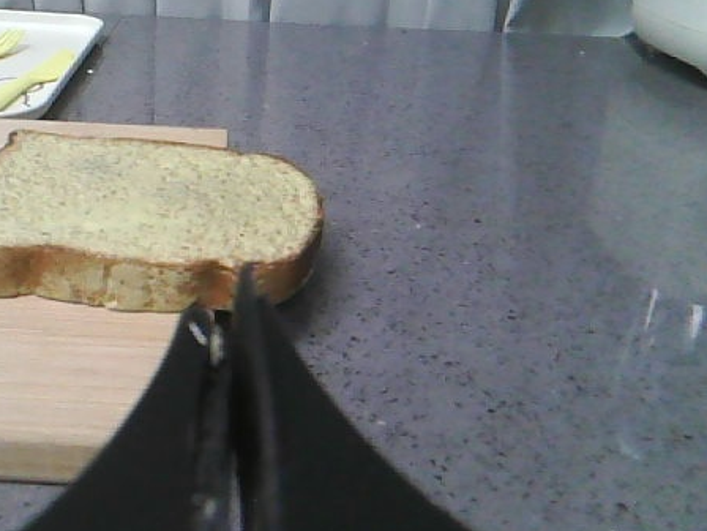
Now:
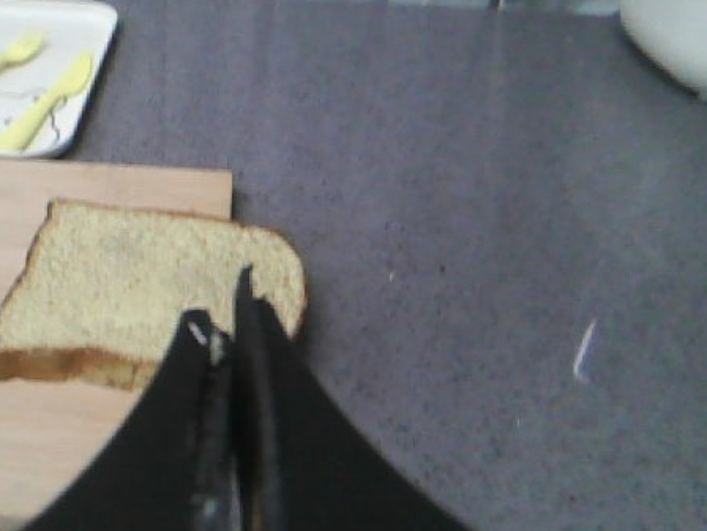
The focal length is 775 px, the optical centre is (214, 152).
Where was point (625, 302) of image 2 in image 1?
[700, 250]
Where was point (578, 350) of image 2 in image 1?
[655, 290]
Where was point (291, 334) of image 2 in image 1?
[304, 241]
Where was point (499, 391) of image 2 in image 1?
[567, 327]
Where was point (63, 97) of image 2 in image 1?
[39, 83]
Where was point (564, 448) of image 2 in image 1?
[661, 382]
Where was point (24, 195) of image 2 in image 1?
out of view
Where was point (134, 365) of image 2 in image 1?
[106, 265]
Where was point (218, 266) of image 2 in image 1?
[212, 183]
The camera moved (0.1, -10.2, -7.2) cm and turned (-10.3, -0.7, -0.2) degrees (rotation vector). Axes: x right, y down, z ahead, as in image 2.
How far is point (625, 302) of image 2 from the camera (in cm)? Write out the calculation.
Same point in image 1: (700, 250)
Lens distortion: small
Without the rotation = (700, 250) rotated by (10.3, 0.7, 0.2) degrees = (710, 112)
Shift in y = 112 - 302 = -190 px
Pixels from centre = 112 - 152 = -40 px
Depth = (focal length · move down - pixels from centre · move ahead) / shift = (775 · (-10.2) - (-40) · (-7.2)) / (-190) = (-7905 - 288) / (-190) = -8193 / (-190) = 43.1 cm
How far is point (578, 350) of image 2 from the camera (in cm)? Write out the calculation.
Same point in image 1: (655, 290)
Lens distortion: small
Without the rotation = (655, 290) rotated by (10.3, 0.7, 0.2) degrees = (660, 151)
Shift in y = 151 - 350 = -199 px
Pixels from centre = 151 - 152 = -1 px
Depth = (focal length · move down - pixels from centre · move ahead) / shift = (775 · (-10.2) - (-1) · (-7.2)) / (-199) = (-7905 - 7.2) / (-199) = -7912.2 / (-199) = 39.8 cm
